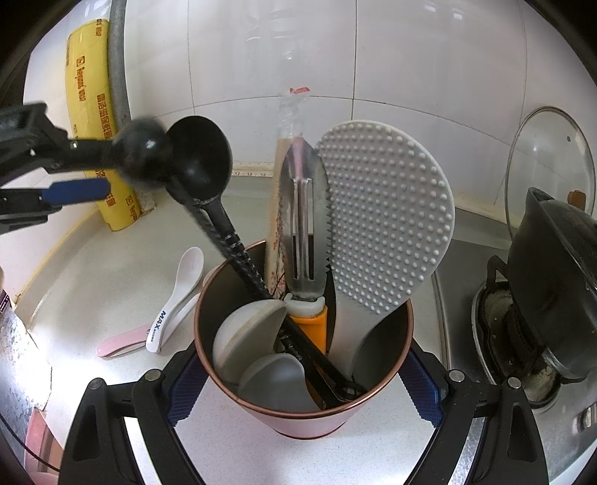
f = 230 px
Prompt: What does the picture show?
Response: A robot gripper's arms reach around a container of kitchen utensils on a light counter, with spoons to the left and a dark pot on a stove to the right.

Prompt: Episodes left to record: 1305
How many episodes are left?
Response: 1305 episodes

Prompt: Camera-wise, the white spoon at (175, 298) or the spot at pixel (258, 443), which is closer?
Response: spot at pixel (258, 443)

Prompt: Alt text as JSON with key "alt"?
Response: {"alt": "Kitchen utensils in a round container on a counter, with a dark pot on a stove to the right"}

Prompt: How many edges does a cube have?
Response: 12 edges

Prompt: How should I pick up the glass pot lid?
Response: By its knob, gently

Prompt: Find out if the spot at pixel (421, 202) is farther than 0.042 meters from the camera
Response: Yes.

